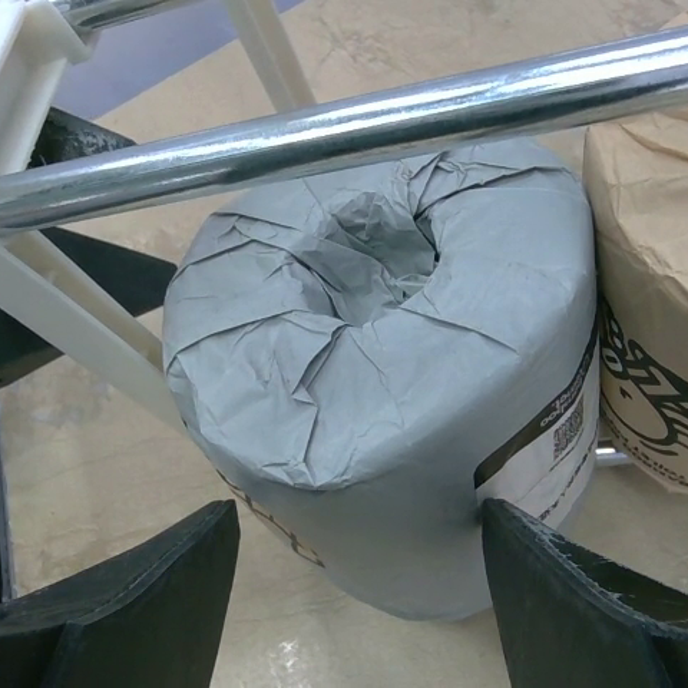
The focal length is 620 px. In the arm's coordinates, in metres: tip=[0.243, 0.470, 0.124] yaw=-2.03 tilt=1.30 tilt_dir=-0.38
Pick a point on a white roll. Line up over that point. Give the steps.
White roll: pixel (381, 351)
Going straight down, the gripper lands at: (355, 505)
Error right in the image ~ 0.017 m
Error up in the image ~ 0.017 m
Image right, in the arm's axes = (cos(yaw), sin(yaw)) = (cos(-2.03), sin(-2.03)) = (-0.443, -0.896)
Image up, in the arm's axes = (-sin(yaw), cos(yaw)) = (0.896, -0.443)
Move = error right * image right + error up * image up = 0.017 * (-0.443, -0.896) + 0.017 * (0.896, -0.443) = (0.008, -0.023) m
New position = tip + move = (0.243, 0.470) + (0.008, -0.023) = (0.251, 0.447) m
Distance to move = sqrt(0.008**2 + (-0.023)**2) = 0.024 m
Already lined up (within 0.02 m)? 0.024 >= 0.02, so no
